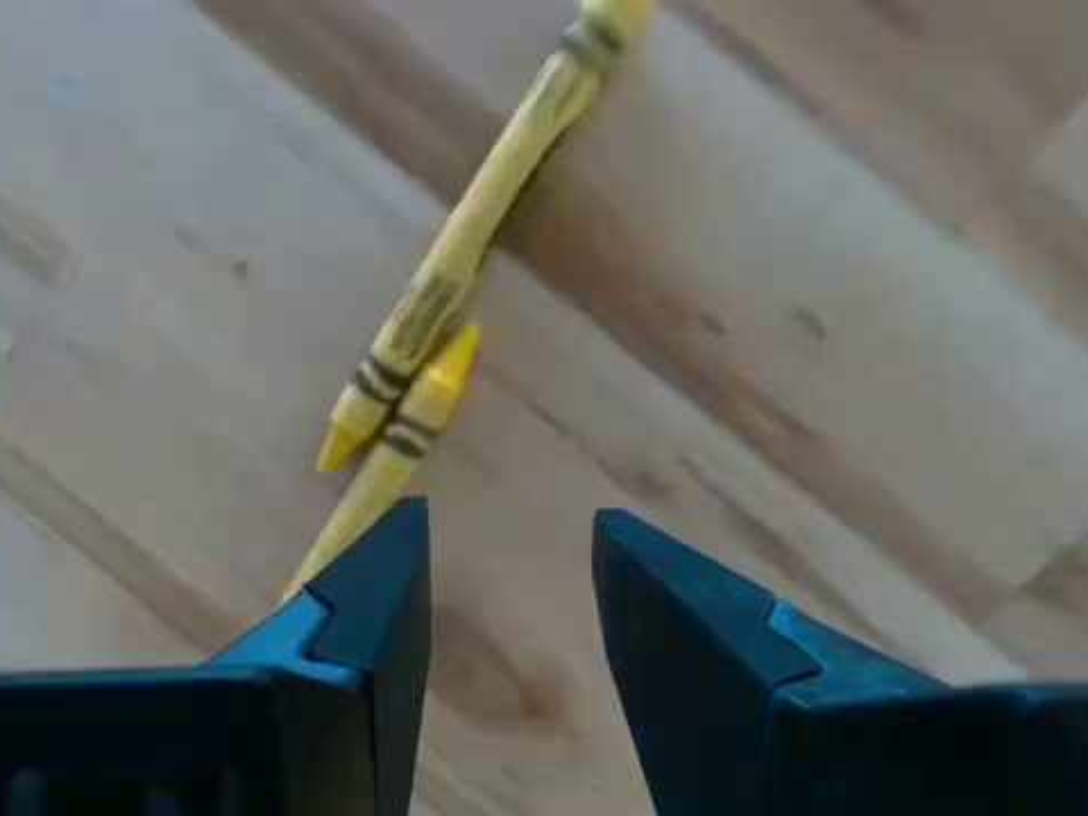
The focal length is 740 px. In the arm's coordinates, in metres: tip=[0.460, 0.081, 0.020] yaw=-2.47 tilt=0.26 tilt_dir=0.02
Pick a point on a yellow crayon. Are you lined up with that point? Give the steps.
Yellow crayon: pixel (565, 89)
Where the gripper would land: (544, 491)
Error right in the image ≈ 0.003 m
Error up in the image ≈ 0.064 m
Image right, in the arm's axes = (cos(yaw), sin(yaw)) = (cos(-2.47), sin(-2.47)) = (-0.783, -0.622)
Image up, in the arm's axes = (-sin(yaw), cos(yaw)) = (0.622, -0.783)
Move = error right × image right + error up × image up = 0.003 × (-0.783, -0.622) + 0.064 × (0.622, -0.783) = (0.037, -0.052) m
Goal = tip + move = (0.460, 0.081) + (0.037, -0.052) = (0.497, 0.029) m
Length of the move = √(0.037² + (-0.052)²) = 0.064 m
Lined up (within 0.02 m)? 0.064 ≥ 0.02, so no
